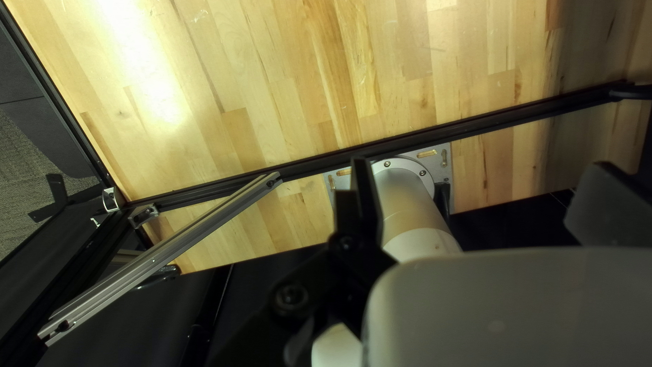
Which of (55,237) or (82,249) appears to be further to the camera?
(55,237)

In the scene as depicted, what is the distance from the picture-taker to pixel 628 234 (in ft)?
0.390

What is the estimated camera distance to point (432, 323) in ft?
0.213

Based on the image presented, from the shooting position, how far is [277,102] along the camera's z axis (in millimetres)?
472

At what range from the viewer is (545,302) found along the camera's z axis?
0.066 meters

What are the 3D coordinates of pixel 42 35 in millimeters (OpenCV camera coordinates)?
(-328, -170, 420)

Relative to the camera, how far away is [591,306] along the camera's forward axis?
0.066m

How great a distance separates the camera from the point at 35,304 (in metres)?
0.339

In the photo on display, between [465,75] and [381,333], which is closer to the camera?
[381,333]

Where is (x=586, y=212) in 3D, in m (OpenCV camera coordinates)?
(0.102, 0.012, 0.139)

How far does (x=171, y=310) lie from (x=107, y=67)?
1.889 feet

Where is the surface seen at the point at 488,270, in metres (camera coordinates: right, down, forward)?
(0.034, 0.018, 0.074)

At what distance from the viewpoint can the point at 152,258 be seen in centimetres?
37.8

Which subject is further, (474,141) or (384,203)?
(474,141)

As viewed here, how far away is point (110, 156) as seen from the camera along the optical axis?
499 millimetres

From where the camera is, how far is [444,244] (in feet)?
1.175

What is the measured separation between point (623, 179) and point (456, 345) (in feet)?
0.352

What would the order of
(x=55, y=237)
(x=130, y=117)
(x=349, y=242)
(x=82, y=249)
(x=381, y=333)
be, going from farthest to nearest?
(x=55, y=237) → (x=130, y=117) → (x=82, y=249) → (x=349, y=242) → (x=381, y=333)

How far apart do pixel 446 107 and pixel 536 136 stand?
14.0 cm

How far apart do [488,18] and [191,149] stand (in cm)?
41.5

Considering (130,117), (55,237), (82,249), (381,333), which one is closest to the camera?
(381,333)

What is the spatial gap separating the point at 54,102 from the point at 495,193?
2.054 feet

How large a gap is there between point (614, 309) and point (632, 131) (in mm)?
597
